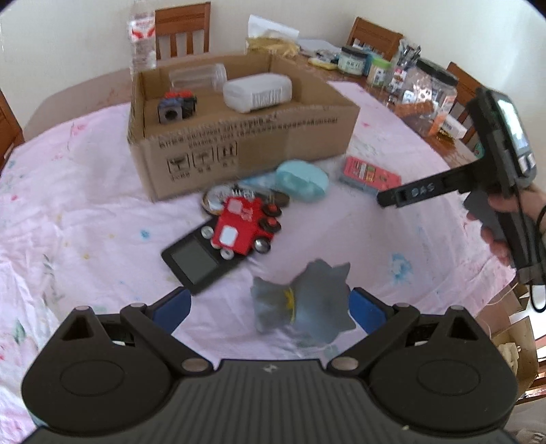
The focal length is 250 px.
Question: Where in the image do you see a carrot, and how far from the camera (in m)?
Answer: Not in frame

Question: Locate a round tin with one point.
Answer: (216,199)

Question: Locate a light blue case with one point.
Answer: (302,180)

